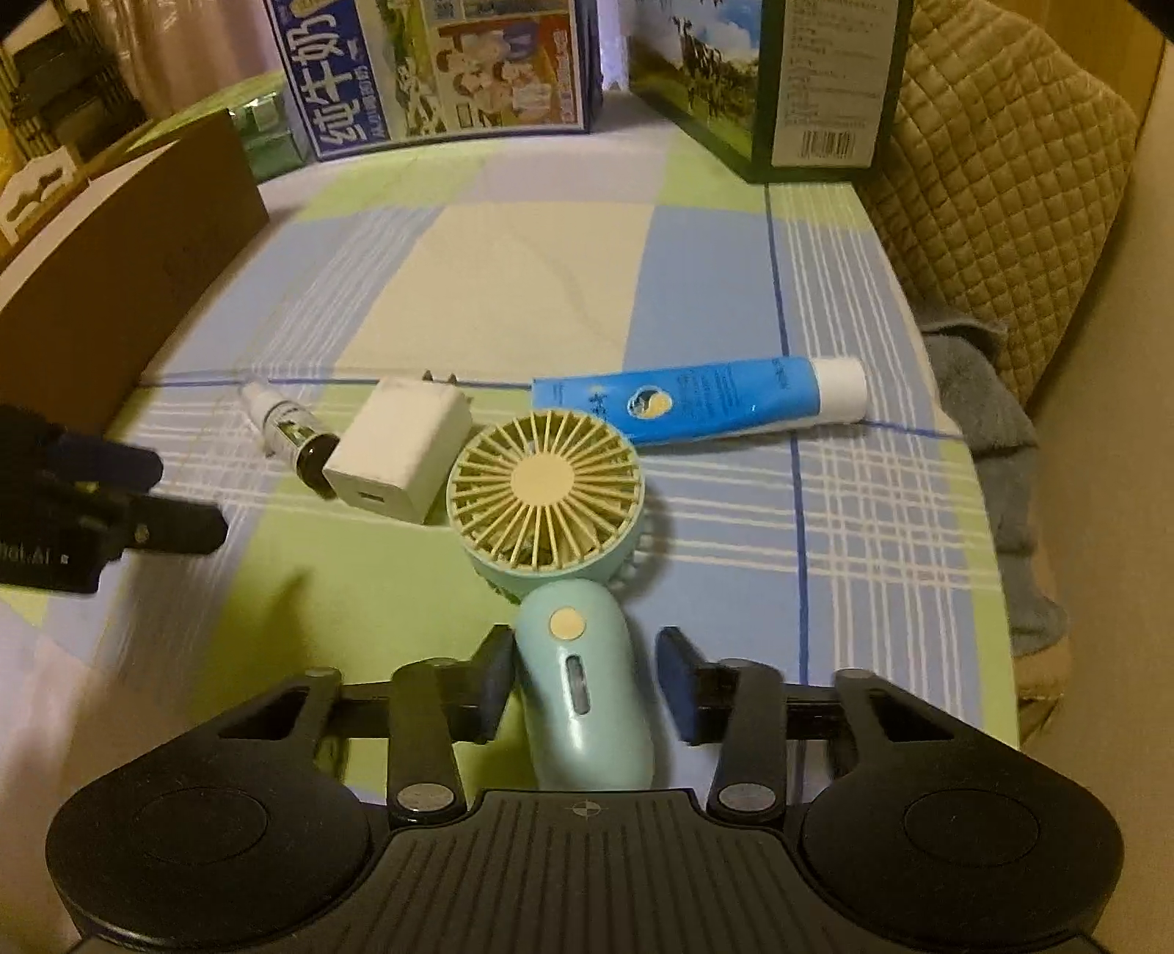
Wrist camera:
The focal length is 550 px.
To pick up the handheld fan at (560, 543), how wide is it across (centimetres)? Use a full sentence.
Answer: To fit around the handheld fan at (560, 543), the fingers should spread 5.5 cm.
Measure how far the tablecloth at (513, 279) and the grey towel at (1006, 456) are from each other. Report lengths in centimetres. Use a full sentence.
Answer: Measured point to point, the tablecloth at (513, 279) and the grey towel at (1006, 456) are 52.9 cm apart.
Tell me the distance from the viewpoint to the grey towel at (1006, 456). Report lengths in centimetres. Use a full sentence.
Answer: The grey towel at (1006, 456) is at a depth of 46.2 cm.
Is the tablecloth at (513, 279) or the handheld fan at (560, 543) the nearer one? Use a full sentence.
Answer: In the depth comparison of the tablecloth at (513, 279) and the handheld fan at (560, 543), the closer one is the handheld fan.
